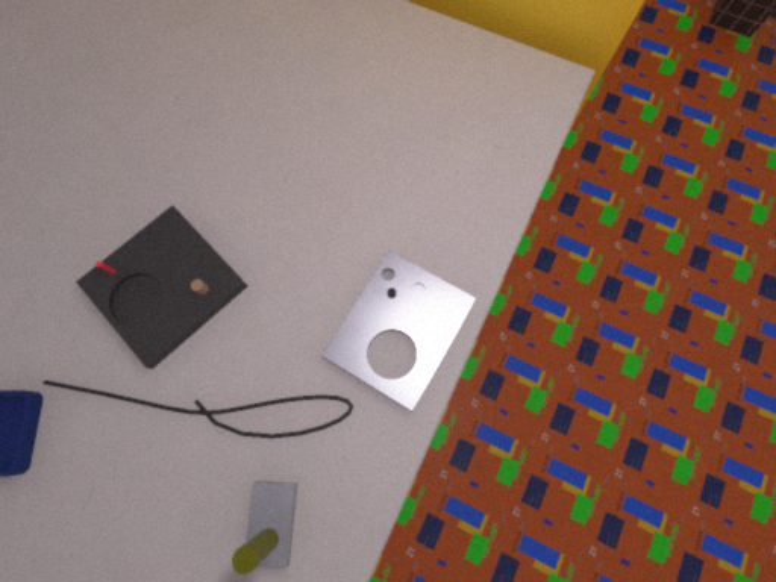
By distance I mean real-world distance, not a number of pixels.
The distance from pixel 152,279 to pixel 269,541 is 26.0 centimeters.
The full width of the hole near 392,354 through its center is 4.6 centimeters.
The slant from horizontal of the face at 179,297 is 0°.
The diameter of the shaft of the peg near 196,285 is 1.1 centimeters.
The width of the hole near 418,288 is 1.3 centimeters.
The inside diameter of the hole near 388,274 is 1.3 centimeters.
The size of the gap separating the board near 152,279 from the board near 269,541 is 14.1 centimeters.
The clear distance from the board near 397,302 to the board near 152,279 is 9.9 centimeters.
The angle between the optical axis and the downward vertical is 17°.
